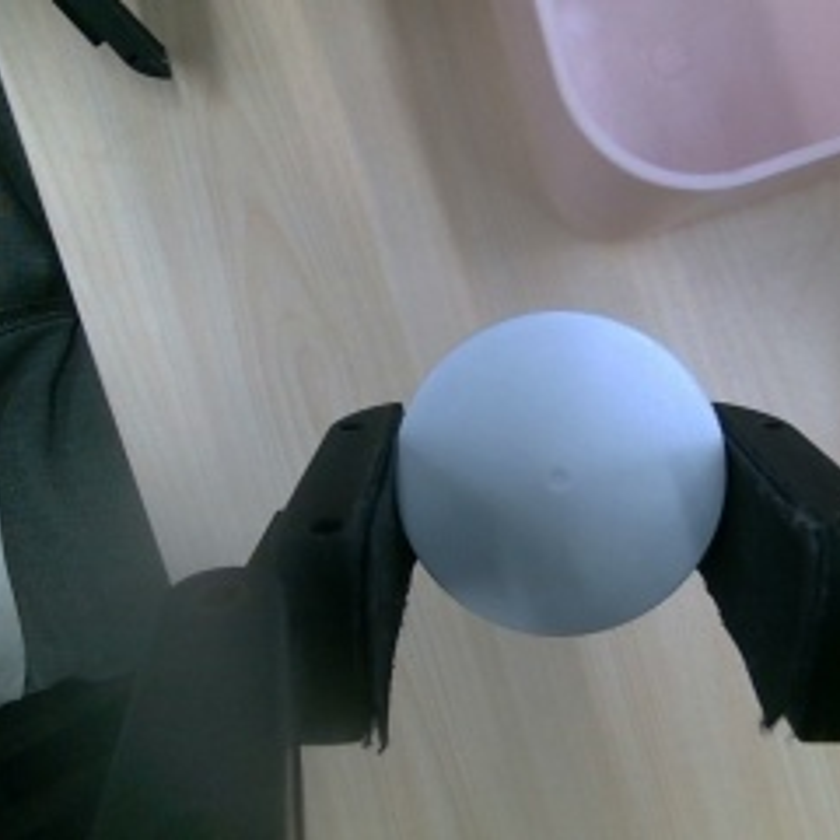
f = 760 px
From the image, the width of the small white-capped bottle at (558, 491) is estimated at 0.039 m.
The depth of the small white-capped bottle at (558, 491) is 0.089 m.
